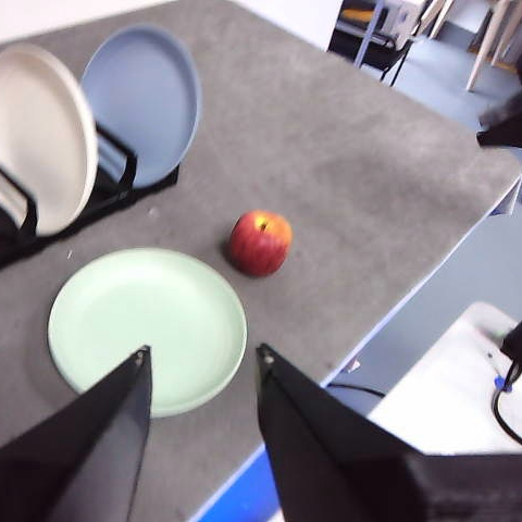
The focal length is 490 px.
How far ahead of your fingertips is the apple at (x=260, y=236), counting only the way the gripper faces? 41.4 cm
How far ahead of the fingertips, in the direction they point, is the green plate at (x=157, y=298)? 38.1 cm
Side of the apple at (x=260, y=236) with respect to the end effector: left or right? right
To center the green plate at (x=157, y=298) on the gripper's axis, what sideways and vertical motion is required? left by 5.3 cm, down by 15.7 cm
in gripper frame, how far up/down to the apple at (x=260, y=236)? down by 9.6 cm
